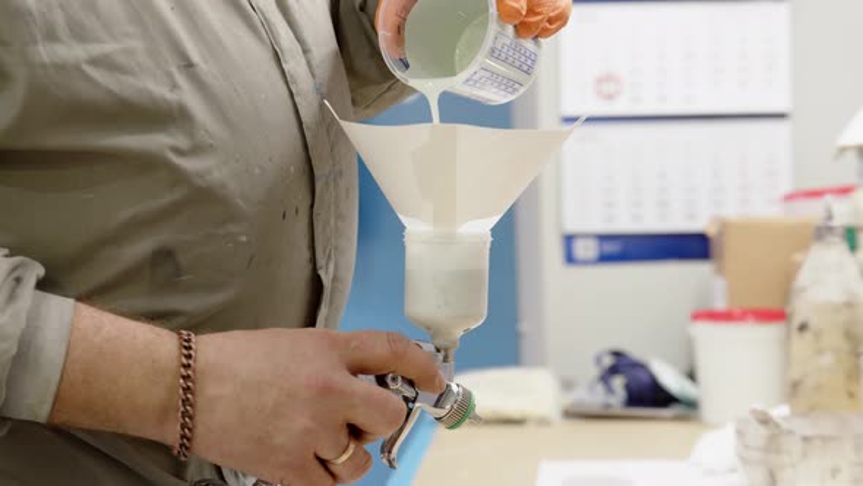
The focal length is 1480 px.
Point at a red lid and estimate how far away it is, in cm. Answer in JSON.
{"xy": [739, 315], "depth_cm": 183.1}
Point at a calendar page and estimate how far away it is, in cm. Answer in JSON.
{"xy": [672, 174], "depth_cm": 214.9}
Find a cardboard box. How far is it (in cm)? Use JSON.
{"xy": [758, 259], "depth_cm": 192.3}
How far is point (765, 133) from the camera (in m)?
2.131
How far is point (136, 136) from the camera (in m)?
1.124
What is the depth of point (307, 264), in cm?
123.0
